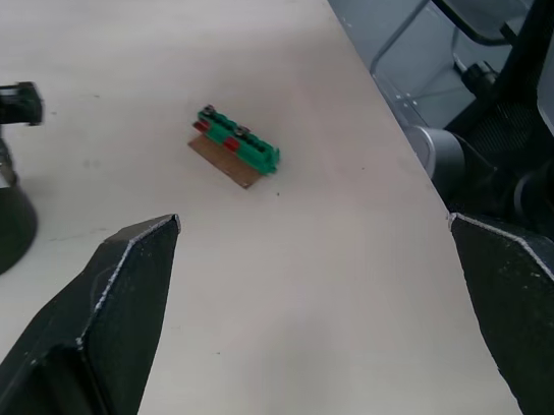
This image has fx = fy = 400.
In the actual world, the point at column 478, row 127 is how far from the point at column 515, row 342? Report lengths in centimetres. Leave out the unit.
=> 57.5
What's the difference between how far the point at column 21, row 259 is and how far the point at column 99, row 303 is from the camera? Report lengths in centimetres. Leave out the unit.
=> 10.4
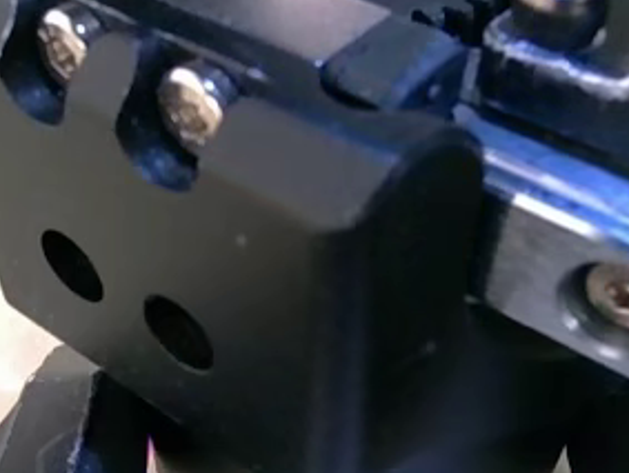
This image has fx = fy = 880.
In the actual world, the point at column 56, row 287 is how far from the point at column 178, row 391? Report lengths in centimetres. Leave out the unit.
=> 1.2
